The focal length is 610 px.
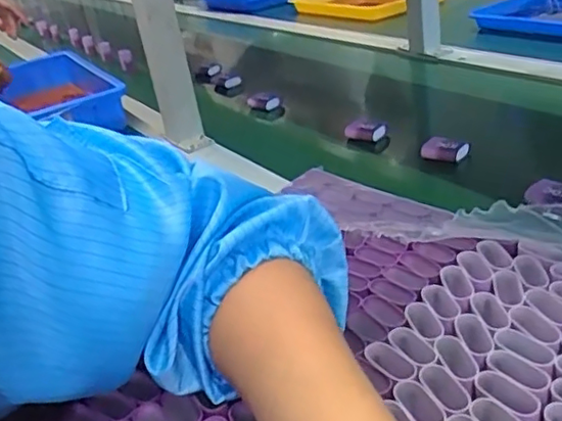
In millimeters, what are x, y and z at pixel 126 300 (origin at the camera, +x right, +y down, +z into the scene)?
(-68, 40, 277)

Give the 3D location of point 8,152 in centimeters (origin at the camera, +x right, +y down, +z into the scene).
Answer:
(-10.5, -2.2, 24.2)

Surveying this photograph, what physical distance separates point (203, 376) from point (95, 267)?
0.093 meters

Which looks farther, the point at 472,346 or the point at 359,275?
the point at 359,275

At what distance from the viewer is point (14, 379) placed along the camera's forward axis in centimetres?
27.1

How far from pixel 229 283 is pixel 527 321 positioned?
168mm

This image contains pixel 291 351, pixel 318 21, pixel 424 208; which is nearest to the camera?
pixel 291 351

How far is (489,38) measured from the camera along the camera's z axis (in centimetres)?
103.5

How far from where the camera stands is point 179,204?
0.994ft

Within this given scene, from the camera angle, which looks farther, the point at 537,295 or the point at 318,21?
the point at 318,21

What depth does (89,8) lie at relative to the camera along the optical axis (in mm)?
2398

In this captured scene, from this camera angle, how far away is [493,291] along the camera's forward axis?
1.196ft

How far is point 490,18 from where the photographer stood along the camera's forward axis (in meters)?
1.029

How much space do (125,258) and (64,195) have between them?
3.7 centimetres

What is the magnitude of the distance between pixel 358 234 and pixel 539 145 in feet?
1.337

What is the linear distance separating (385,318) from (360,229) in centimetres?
9.1

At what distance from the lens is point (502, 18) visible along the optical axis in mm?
1006

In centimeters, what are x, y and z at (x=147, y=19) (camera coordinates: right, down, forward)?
(-15.9, -22.7, 73.2)

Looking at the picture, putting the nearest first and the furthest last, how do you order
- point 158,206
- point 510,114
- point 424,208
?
point 158,206
point 424,208
point 510,114

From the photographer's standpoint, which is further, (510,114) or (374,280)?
(510,114)

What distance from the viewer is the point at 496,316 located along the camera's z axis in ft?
1.134

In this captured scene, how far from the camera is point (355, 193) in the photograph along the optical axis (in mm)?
501
